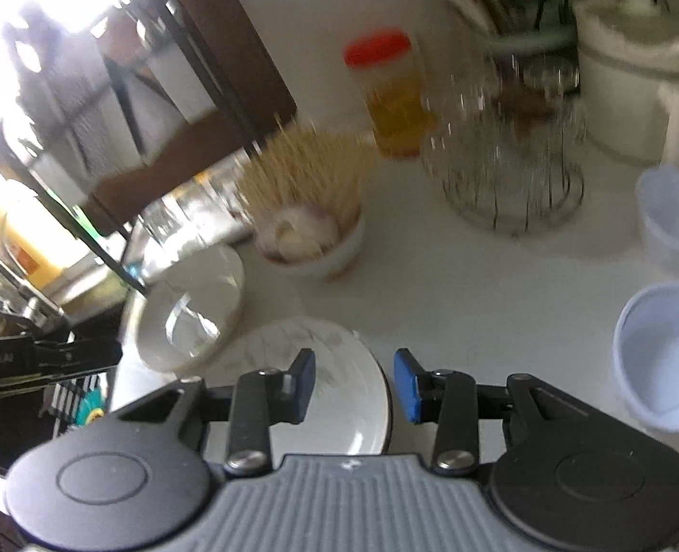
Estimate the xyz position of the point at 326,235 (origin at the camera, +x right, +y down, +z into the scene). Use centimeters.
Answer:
(-1.2, -3.6, 31.6)

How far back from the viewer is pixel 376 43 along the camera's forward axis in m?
0.383

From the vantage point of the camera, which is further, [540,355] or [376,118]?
[376,118]

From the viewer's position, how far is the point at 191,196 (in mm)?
492

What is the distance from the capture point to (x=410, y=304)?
0.333 meters

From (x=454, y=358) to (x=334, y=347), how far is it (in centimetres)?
10.2

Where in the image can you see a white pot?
(635,86)

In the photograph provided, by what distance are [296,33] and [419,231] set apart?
331 millimetres

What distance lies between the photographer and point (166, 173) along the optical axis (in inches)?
17.81

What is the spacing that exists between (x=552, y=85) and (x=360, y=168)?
8.69 inches

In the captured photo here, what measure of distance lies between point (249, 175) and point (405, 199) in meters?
0.190

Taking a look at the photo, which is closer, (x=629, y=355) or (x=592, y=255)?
(x=629, y=355)

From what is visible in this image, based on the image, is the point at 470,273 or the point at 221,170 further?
the point at 221,170

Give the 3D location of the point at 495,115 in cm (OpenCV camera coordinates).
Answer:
(13.1, -13.6, 25.8)

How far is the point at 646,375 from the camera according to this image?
19.7 cm

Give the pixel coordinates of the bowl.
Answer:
(189, 307)

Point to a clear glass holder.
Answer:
(510, 168)

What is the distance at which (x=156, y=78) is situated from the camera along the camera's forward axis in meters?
0.319

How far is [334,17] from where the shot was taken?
1.318 feet

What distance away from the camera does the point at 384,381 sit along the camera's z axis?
251mm
